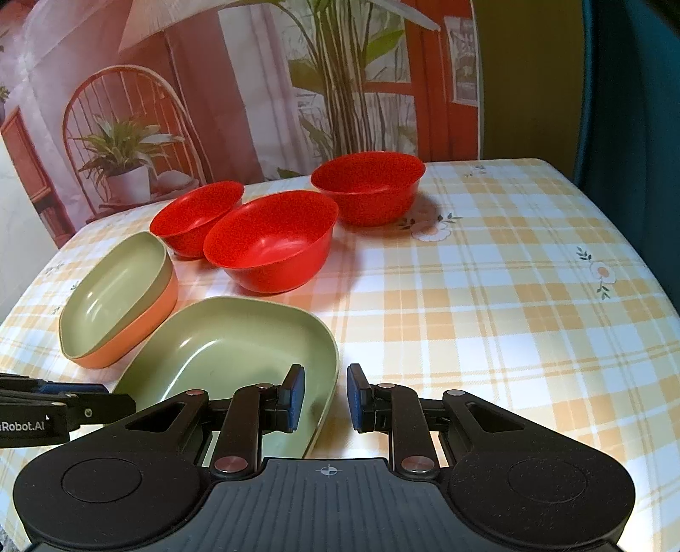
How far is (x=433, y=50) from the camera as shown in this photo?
1.172ft

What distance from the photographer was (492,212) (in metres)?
0.309

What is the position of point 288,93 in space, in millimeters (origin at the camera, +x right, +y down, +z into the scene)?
(-65, -342, 453)

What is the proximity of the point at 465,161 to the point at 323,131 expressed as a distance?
24.3cm

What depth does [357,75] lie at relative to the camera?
413 millimetres

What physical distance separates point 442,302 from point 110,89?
727mm

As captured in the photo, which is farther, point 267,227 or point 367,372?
point 267,227

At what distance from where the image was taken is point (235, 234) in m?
0.298

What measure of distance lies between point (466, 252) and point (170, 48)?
1.934 ft

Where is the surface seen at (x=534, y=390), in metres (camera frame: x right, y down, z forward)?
(0.130, 0.059, 0.162)

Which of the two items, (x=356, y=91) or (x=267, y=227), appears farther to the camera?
(x=356, y=91)

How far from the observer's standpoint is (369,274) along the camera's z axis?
0.891ft

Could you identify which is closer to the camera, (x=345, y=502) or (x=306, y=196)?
(x=345, y=502)

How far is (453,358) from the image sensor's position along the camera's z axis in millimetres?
195

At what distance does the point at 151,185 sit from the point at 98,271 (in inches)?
15.61

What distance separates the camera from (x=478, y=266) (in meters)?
0.252

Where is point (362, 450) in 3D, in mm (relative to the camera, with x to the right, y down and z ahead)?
(20, 87, 163)

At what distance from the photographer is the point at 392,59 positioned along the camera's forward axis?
1.254 feet

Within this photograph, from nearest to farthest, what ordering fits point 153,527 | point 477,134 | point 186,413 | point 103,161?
point 153,527 → point 186,413 → point 477,134 → point 103,161

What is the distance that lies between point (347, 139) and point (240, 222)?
1.002 feet

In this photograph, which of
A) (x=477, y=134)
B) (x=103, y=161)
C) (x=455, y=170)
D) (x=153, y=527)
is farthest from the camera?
(x=103, y=161)

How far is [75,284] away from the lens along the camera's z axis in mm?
379

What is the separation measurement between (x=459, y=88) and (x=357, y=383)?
1.640ft
